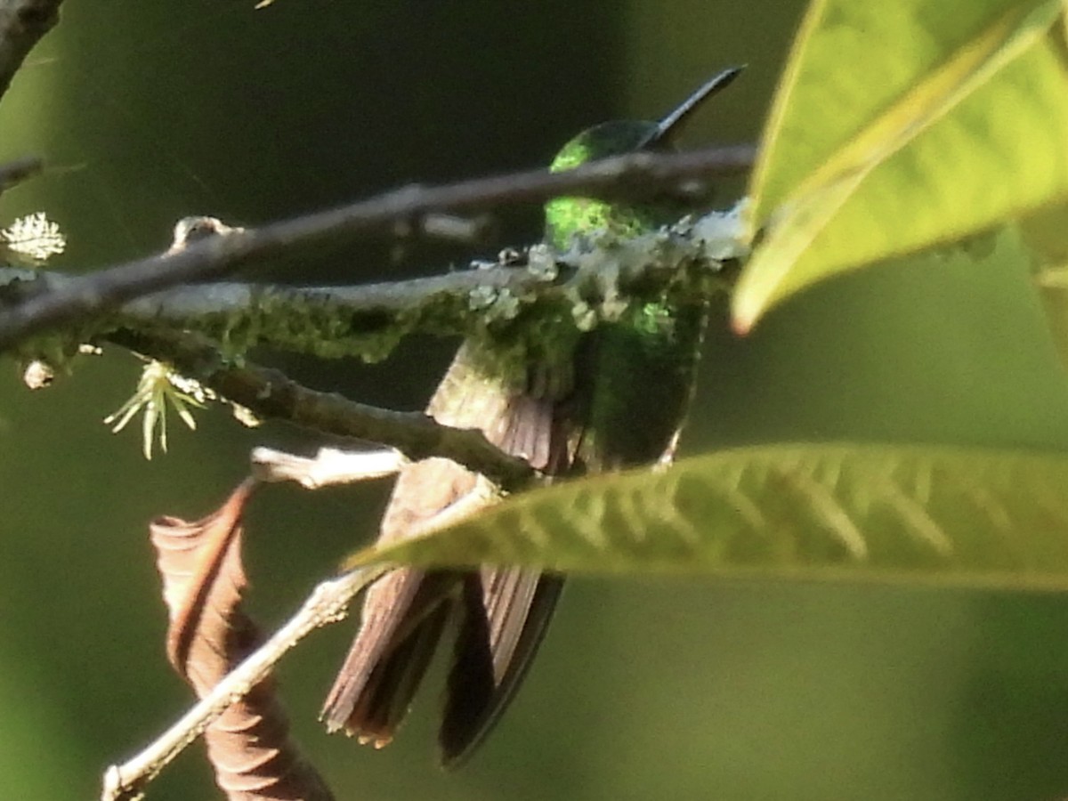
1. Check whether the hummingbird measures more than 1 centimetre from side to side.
Yes.
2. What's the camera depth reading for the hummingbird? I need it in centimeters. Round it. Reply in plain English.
Maybe 24 centimetres.
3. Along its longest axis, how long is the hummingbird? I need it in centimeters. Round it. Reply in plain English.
I'd say 10 centimetres.
